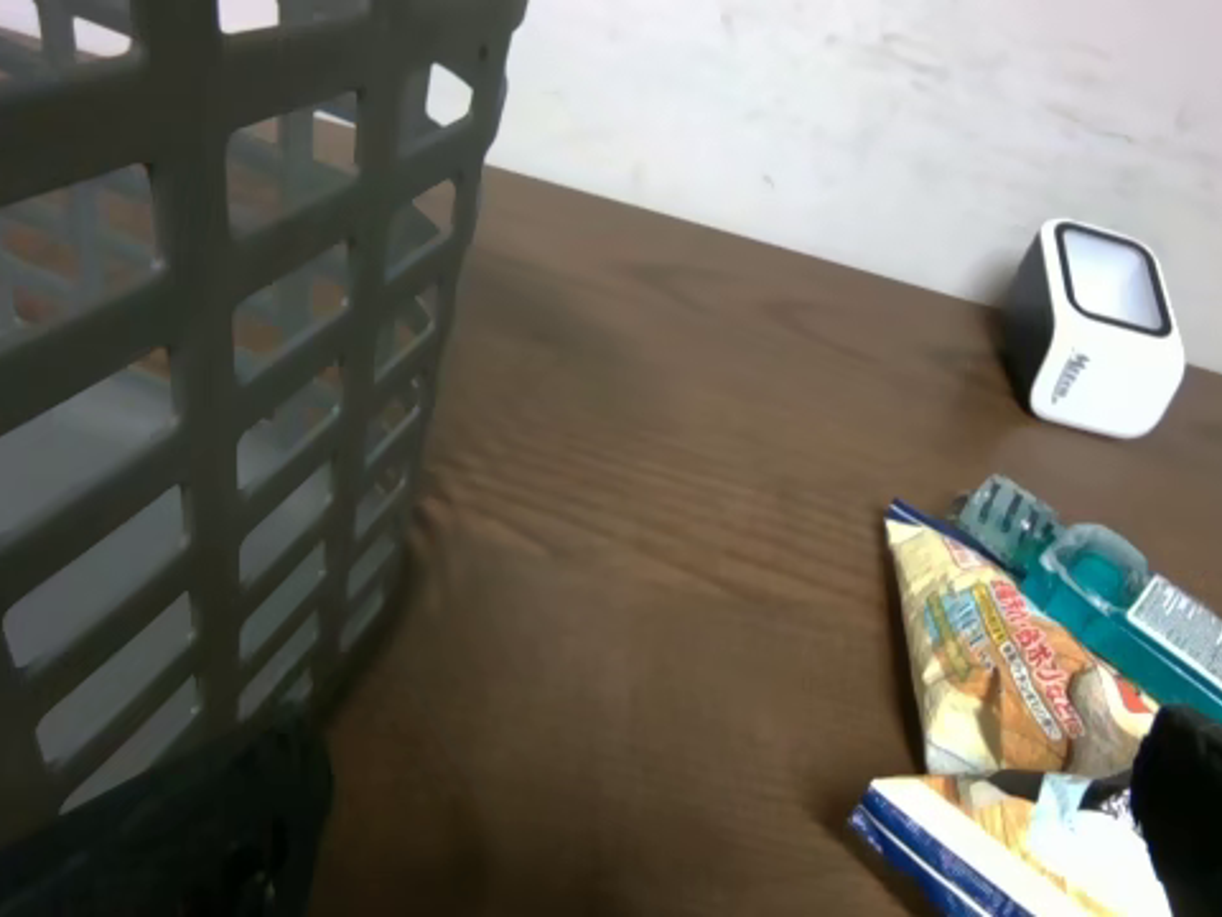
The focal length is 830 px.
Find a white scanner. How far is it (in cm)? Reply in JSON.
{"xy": [1103, 324], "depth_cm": 47.3}
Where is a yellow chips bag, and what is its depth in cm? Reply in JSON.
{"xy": [1001, 676], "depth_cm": 27.4}
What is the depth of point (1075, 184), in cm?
56.0
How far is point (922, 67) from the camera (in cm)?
52.3
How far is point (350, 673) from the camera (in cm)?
25.3
